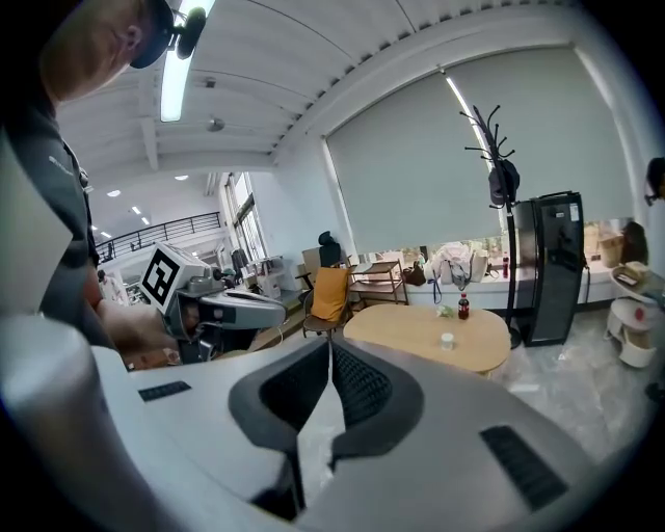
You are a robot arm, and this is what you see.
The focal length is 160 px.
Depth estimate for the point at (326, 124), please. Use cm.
Its depth is about 174.5 centimeters.
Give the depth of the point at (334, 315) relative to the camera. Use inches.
Approximately 52.6 inches.
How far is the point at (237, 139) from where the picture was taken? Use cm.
Roughly 175.5 centimeters from the viewpoint.
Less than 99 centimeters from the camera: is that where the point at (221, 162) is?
No.
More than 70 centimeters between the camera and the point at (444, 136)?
Yes.
